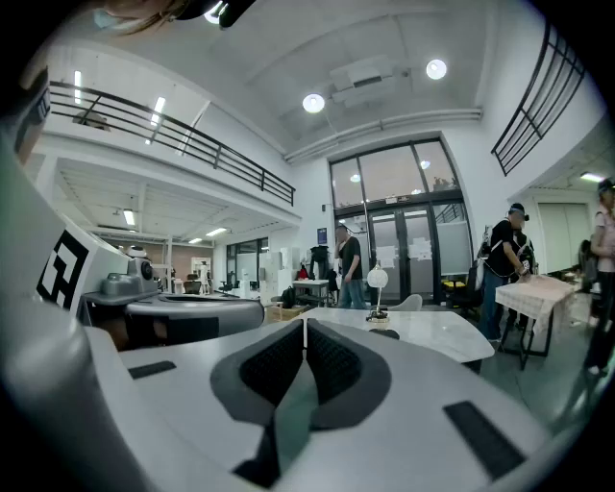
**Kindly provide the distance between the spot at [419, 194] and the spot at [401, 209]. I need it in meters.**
0.61 m

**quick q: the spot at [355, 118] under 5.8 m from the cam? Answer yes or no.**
Yes

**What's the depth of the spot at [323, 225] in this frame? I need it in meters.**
3.89 m

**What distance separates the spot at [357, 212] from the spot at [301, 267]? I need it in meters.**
2.19 m

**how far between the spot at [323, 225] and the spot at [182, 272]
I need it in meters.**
5.26 m

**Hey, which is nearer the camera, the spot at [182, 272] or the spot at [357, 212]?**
The spot at [357, 212]

